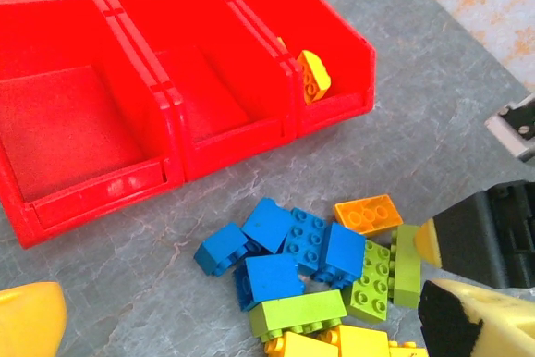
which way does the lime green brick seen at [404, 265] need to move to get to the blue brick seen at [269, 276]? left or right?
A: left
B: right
A: left
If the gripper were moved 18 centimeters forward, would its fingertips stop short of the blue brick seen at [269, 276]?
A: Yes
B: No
B: No
